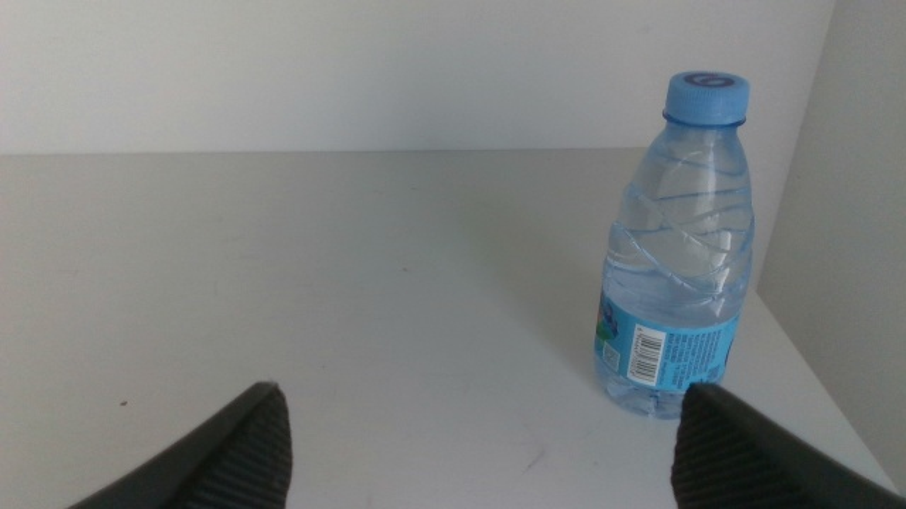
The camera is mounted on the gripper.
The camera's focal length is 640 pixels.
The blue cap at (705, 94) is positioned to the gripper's right.
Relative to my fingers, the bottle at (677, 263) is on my right.
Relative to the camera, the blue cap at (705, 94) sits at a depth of 24.4 cm.
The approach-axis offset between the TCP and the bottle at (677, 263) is 15.5 cm.
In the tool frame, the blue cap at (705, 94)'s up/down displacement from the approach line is 4.6 cm up.
